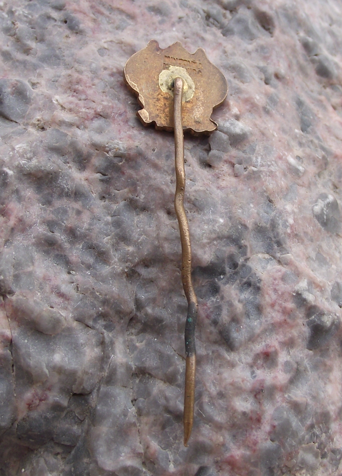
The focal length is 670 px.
**Question:** How wide is the long pin needle at <184, 264>, so I know how far to open the claw, in mm? Format: JSON
**Answer:** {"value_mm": 1}

**Question:** How far from the camera would you say the long pin needle at <184, 264> is, in mm? Format: JSON
**Answer:** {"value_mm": 89}

**Question:** how long is the long pin needle at <184, 264> actually, not in the image
Answer in mm. Format: JSON
**Answer:** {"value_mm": 49}

